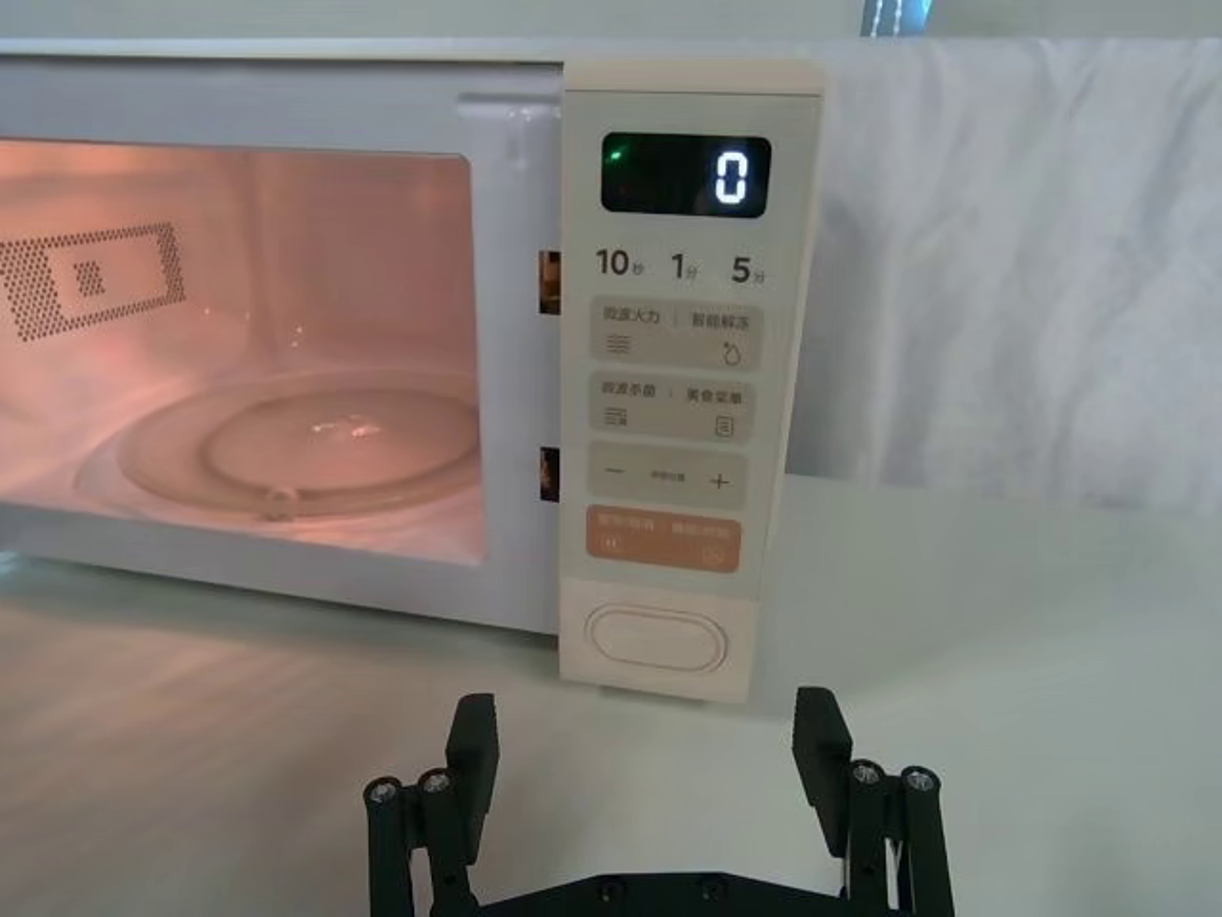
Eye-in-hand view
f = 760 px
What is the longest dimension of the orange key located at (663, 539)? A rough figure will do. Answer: Roughly 6 cm
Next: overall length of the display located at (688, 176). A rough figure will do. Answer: Roughly 5 cm
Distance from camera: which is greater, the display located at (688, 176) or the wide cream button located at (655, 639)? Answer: The wide cream button
